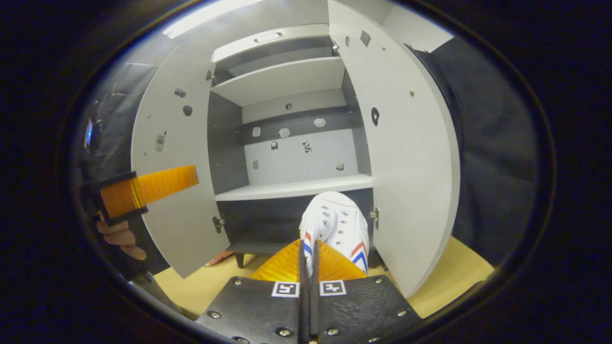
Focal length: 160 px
Input: Between the surface at (x=429, y=124) and the surface at (x=307, y=98), what's closest to the camera?
Options: the surface at (x=307, y=98) | the surface at (x=429, y=124)
Output: the surface at (x=429, y=124)
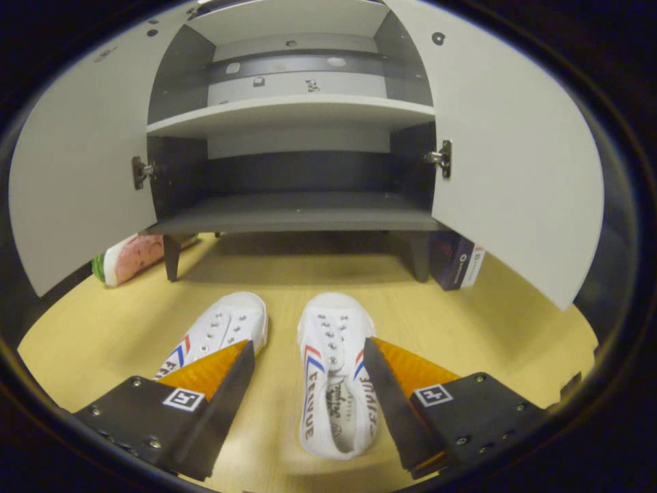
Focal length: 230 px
Input: Between the surface at (x=179, y=217) and the surface at (x=130, y=170), what's closest to the camera?
Options: the surface at (x=179, y=217) | the surface at (x=130, y=170)
Output: the surface at (x=130, y=170)
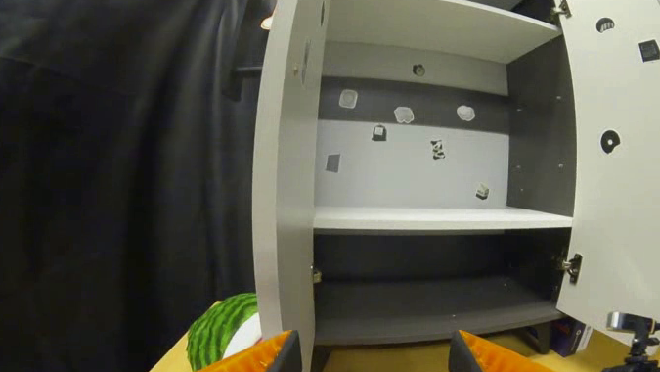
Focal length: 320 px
Input: Between the surface at (x=239, y=242) and the surface at (x=429, y=137), what's closest to the camera?
Options: the surface at (x=429, y=137) | the surface at (x=239, y=242)
Output: the surface at (x=429, y=137)
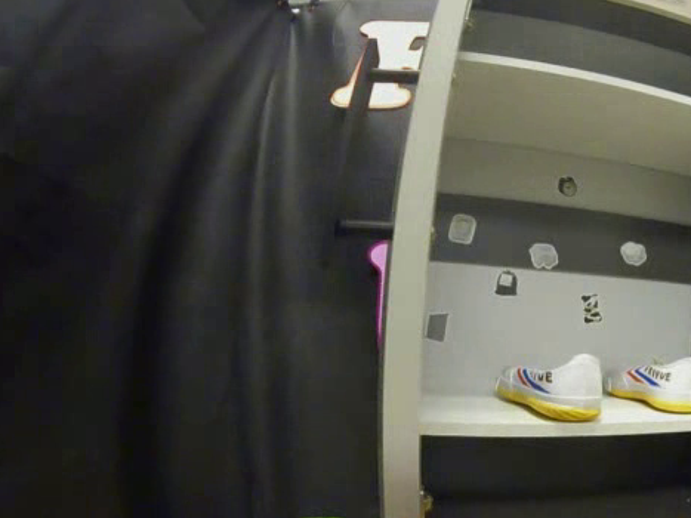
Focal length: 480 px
Input: Between the surface at (x=172, y=424) and the surface at (x=527, y=495), what's closest to the camera?
Options: the surface at (x=172, y=424) | the surface at (x=527, y=495)
Output: the surface at (x=527, y=495)
